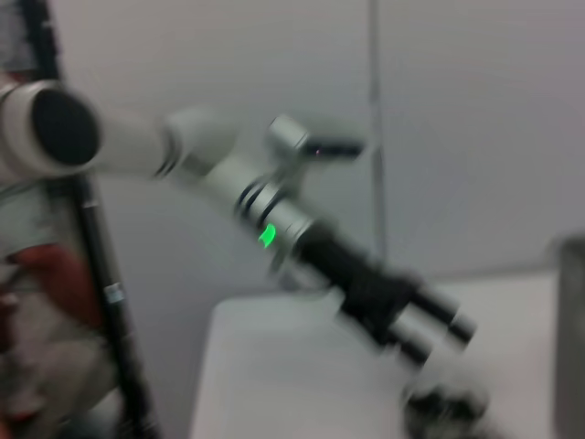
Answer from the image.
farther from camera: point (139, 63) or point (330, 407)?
point (139, 63)
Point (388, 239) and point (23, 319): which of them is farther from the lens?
point (23, 319)
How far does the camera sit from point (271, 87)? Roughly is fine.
~701 mm
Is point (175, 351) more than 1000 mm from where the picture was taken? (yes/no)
no
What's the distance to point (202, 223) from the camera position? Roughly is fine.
~771 mm
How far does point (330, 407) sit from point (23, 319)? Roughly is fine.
~2121 mm
